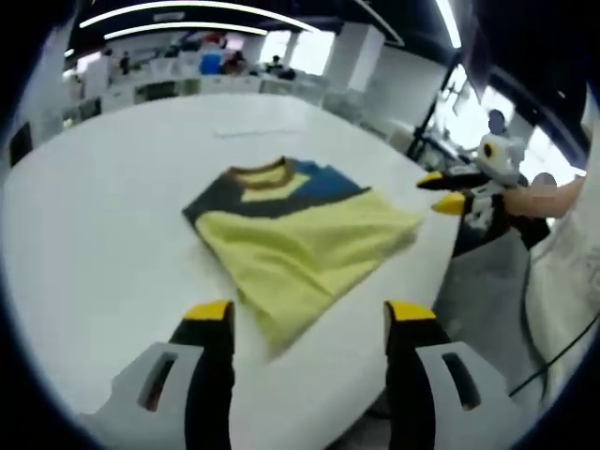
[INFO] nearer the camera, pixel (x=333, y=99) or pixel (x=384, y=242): pixel (x=384, y=242)
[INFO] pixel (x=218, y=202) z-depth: 26.9 cm
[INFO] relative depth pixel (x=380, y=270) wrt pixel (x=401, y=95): -320.0 cm
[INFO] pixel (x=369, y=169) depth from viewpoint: 53.7 cm
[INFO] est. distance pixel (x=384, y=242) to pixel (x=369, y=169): 31.8 cm
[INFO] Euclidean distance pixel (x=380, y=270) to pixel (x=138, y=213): 36.3 cm
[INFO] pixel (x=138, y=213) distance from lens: 21.0 cm
